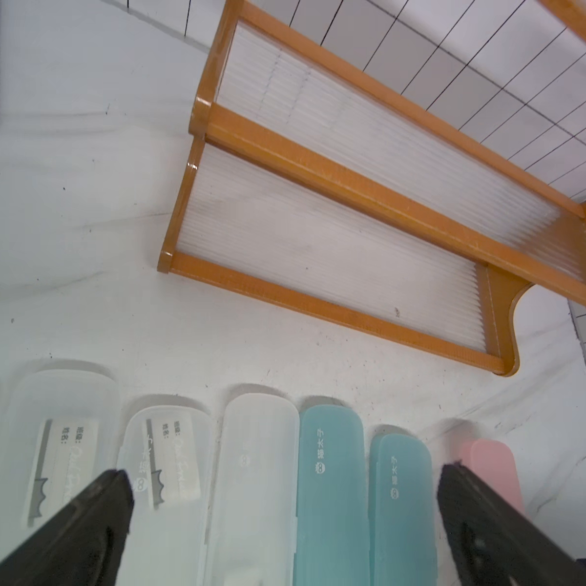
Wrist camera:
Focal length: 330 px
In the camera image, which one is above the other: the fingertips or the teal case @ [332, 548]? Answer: The fingertips
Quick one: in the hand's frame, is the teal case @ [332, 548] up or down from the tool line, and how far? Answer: 25.2 cm down
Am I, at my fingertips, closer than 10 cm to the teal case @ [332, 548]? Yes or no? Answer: No
